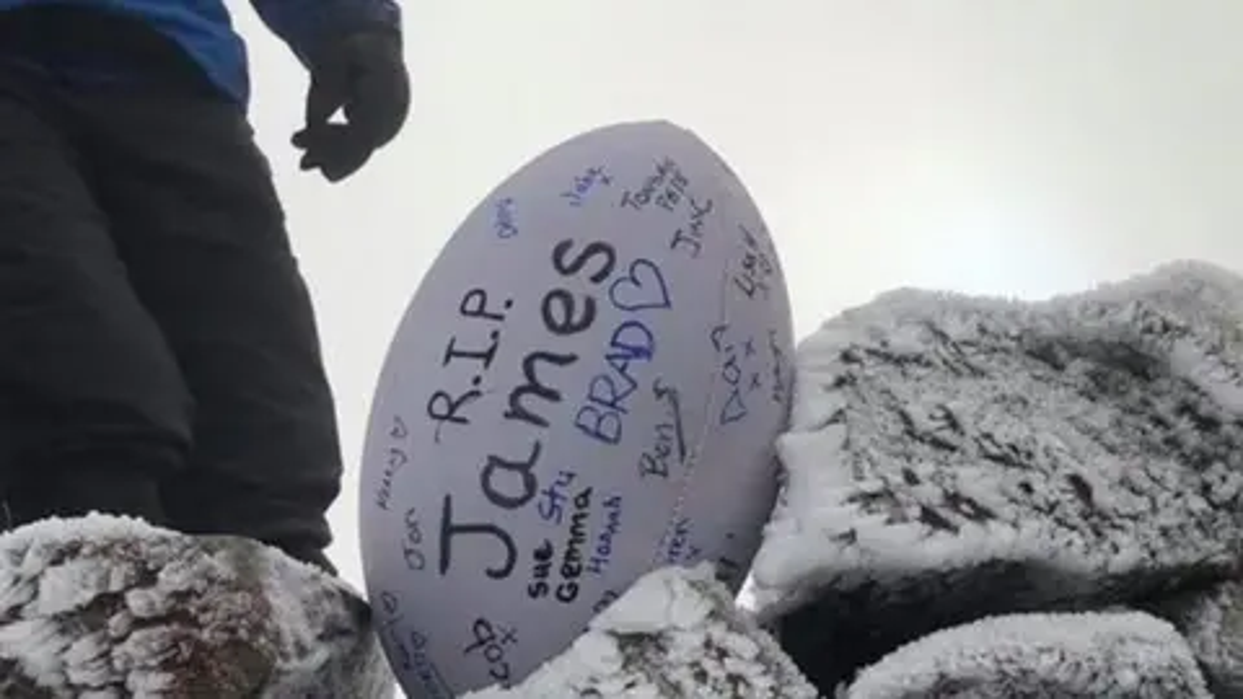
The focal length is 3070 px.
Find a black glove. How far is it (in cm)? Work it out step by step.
Position in the image: (358, 97)
Endpoints: (324, 177), (384, 32)
Size in pixels = √((384 - 324)² + (177 - 32)²) = 157 px
True size ≈ 19.0 cm
Depth = focal length · true size / size in pixels = 3070 · 19.0 / 157 = 371.5 cm
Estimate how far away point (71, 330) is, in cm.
320.4
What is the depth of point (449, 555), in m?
2.799
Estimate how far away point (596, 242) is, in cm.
287.0
